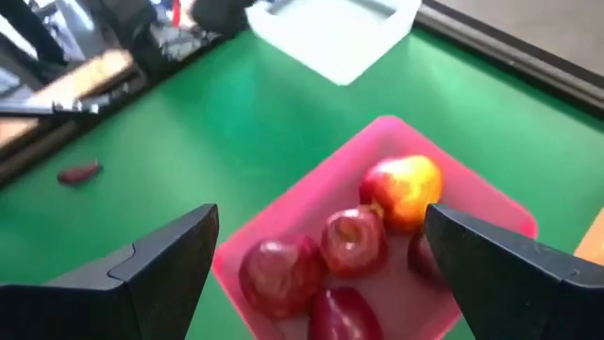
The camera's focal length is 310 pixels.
Input: Estimate the left/right move needed to align the gripper with the pink-red tray at <416, 310>.
A) right 104 mm
B) left 104 mm
Output: A) right 104 mm
Input: Is the glossy red apple at <343, 316> located on the left relative to the gripper in this image?
A) No
B) Yes
Output: A) No
Input: Does the TCP fall short of the pink-red tray at <416, 310> after 74 mm along its heading?
A) No
B) Yes
Output: B) Yes
Input: Suppose you drive the end effector forward by 260 mm. Would you still come up short of the glossy red apple at <343, 316>?
A) Yes
B) No
Output: B) No
Input: Work out whether, in its camera frame, the gripper shifts up or down to point straight at the pink-red tray at <416, 310>.
A) up
B) down
Output: B) down
